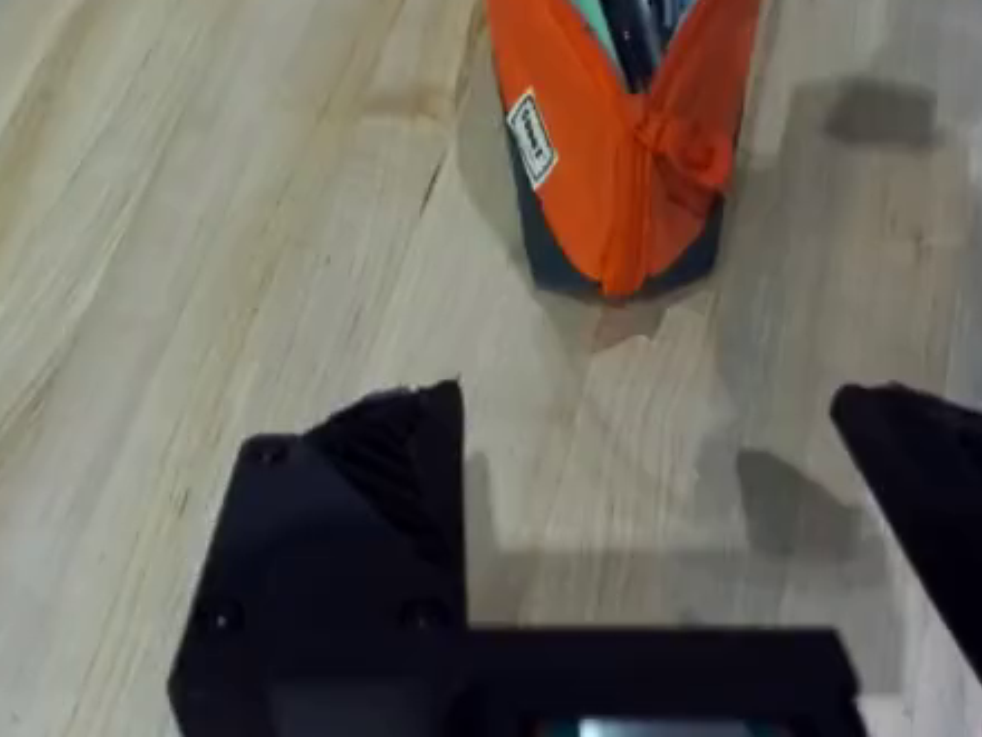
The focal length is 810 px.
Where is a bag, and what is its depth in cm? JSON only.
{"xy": [623, 152], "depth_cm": 27.9}
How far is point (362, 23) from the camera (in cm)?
41.4
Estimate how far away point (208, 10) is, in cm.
42.9
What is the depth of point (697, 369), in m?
0.33
